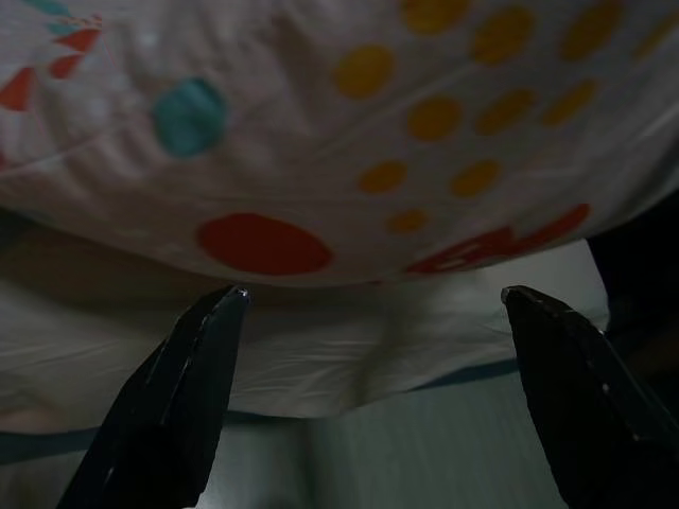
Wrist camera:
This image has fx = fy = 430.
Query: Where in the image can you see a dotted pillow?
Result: (351, 126)
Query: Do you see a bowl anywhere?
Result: No
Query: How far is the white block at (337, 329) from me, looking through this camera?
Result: This image doesn't seem to have a white block in it.
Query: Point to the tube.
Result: No tube in view, so I can't say.
